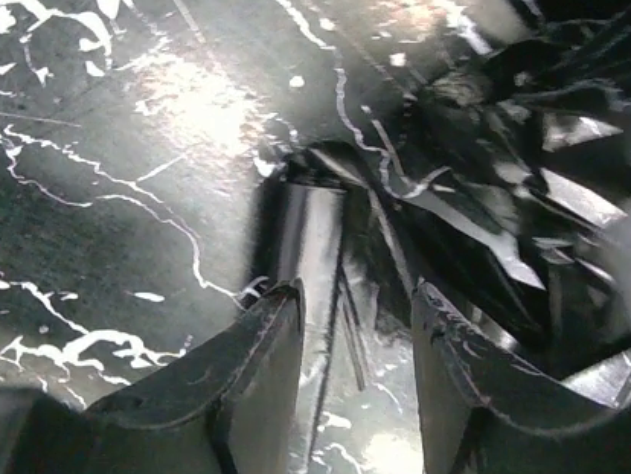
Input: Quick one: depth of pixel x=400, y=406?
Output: 11.7 in
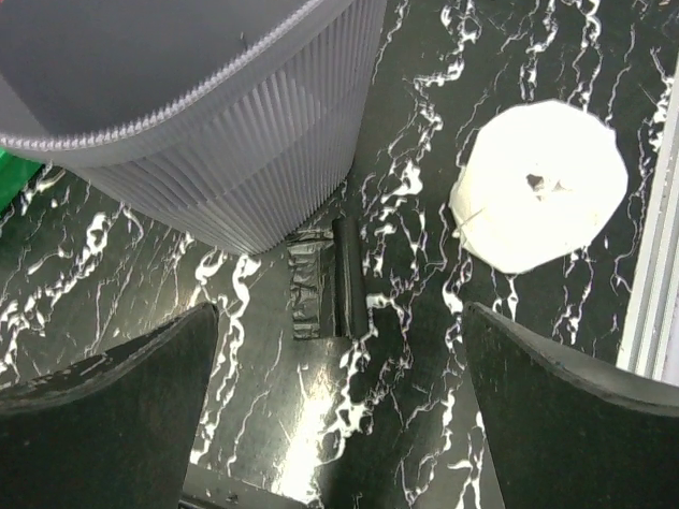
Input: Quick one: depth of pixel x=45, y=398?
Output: 2.7 in
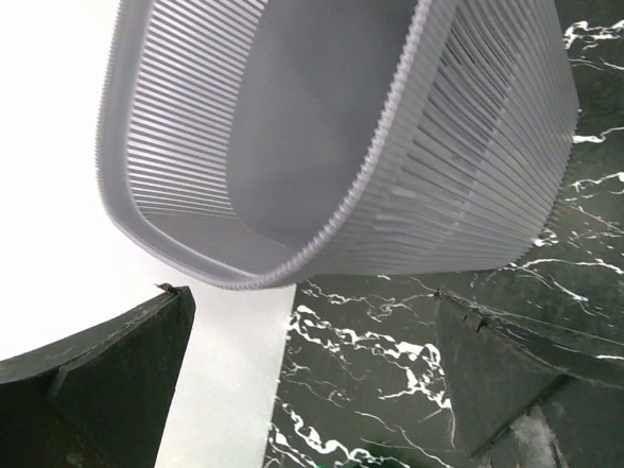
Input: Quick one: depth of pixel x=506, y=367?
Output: 3.7 in
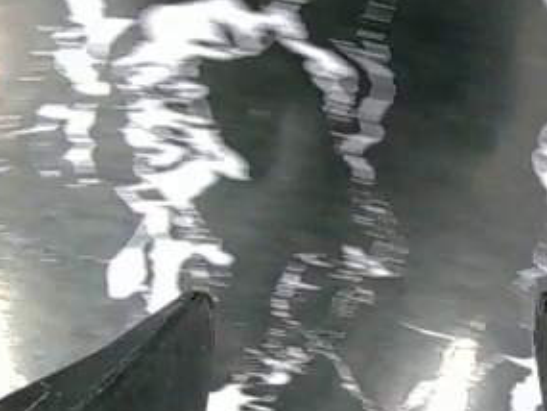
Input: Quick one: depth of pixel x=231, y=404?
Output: 8.6 in
